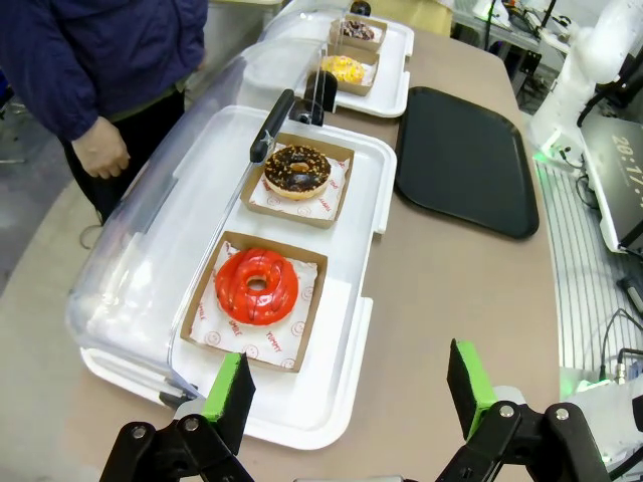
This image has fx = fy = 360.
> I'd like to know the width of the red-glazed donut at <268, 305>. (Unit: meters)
0.091 m or so.
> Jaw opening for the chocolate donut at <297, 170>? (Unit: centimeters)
Looks like 9.1 cm.
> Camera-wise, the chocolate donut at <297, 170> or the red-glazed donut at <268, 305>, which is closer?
It looks like the red-glazed donut is nearer.
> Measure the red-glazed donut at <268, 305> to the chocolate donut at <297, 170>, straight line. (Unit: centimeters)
About 20.7 cm, straight-line.
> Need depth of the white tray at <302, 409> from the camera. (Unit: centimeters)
The camera is 35.4 cm from the white tray at <302, 409>.
